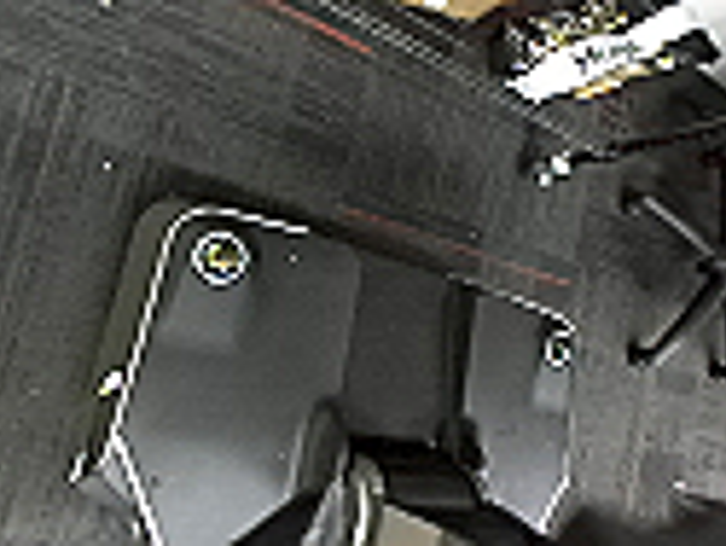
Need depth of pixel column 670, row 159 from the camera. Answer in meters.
1.403 meters.
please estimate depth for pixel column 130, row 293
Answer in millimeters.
569 millimeters.
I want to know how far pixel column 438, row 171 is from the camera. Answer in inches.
40.4 inches.
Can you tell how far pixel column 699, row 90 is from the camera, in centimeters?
137.4 centimeters.
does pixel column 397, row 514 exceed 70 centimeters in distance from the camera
No.
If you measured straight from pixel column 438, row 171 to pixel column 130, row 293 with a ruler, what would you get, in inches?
25.3 inches.
